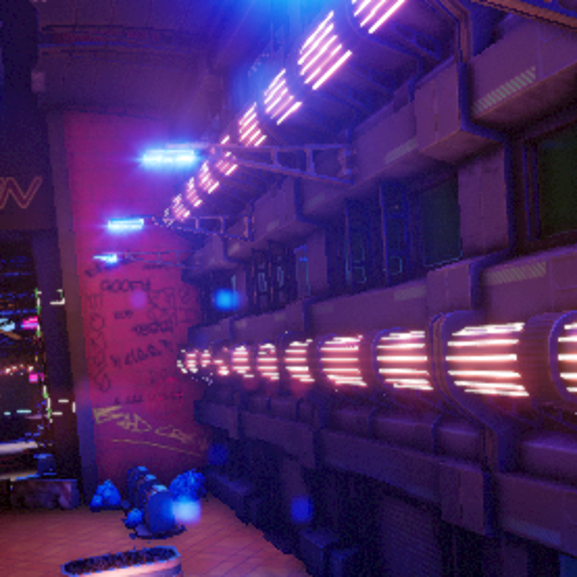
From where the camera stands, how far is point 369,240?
38.0ft

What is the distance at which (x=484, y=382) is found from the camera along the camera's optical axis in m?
7.30

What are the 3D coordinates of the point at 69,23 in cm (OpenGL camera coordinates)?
(-527, 614, -1639)

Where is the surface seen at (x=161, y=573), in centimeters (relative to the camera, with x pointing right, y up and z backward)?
(-237, -534, -1162)

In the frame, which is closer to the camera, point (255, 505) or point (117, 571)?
point (117, 571)

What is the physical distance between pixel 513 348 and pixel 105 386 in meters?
16.4

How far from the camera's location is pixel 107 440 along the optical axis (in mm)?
20648

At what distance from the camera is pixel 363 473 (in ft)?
35.9

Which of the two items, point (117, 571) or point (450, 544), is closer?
point (450, 544)

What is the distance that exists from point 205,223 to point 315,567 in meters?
10.7

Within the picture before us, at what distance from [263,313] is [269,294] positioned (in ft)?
1.56

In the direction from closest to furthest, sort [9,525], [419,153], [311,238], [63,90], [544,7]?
[544,7]
[419,153]
[311,238]
[9,525]
[63,90]

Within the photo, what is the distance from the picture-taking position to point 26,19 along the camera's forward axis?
23.6m

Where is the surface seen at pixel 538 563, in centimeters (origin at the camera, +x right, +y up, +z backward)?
(297, -333, -801)

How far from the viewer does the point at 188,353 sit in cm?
2035

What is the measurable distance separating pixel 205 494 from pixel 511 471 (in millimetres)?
14050

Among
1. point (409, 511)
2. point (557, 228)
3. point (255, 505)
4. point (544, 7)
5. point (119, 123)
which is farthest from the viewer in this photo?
point (119, 123)

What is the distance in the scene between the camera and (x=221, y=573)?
13.2m

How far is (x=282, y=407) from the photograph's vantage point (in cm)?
1516

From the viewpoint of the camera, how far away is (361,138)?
10.7 m

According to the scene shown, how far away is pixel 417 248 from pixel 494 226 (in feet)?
6.66

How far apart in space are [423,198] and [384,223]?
66 centimetres

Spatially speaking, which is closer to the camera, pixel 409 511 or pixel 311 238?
pixel 409 511
